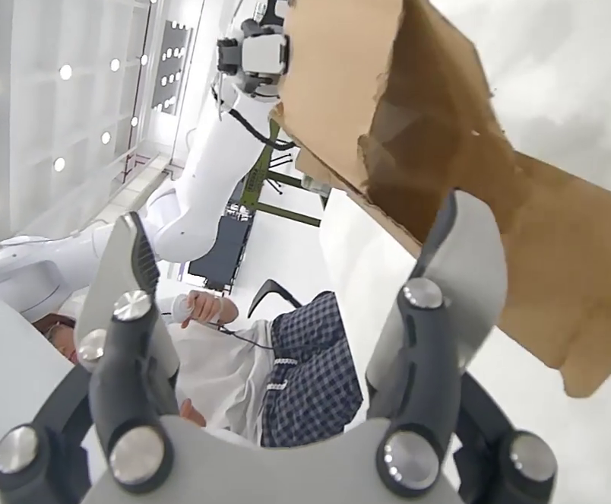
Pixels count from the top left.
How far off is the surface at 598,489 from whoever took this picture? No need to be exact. The z-distance from the camera to the surface at 598,489 is 0.19 m.
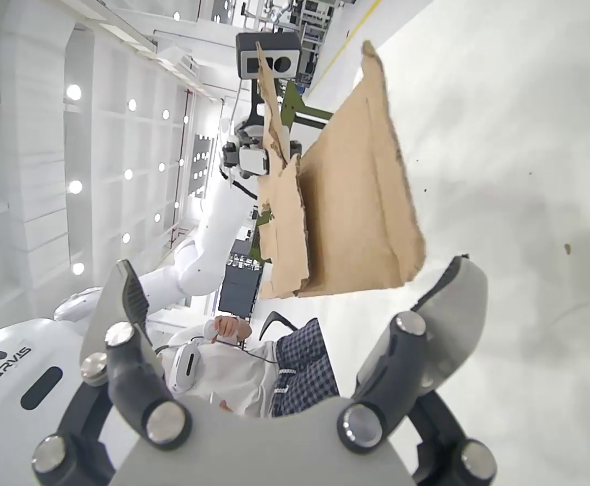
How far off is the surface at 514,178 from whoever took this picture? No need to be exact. The z-distance from the camera to the surface at 514,178 is 0.19 m.
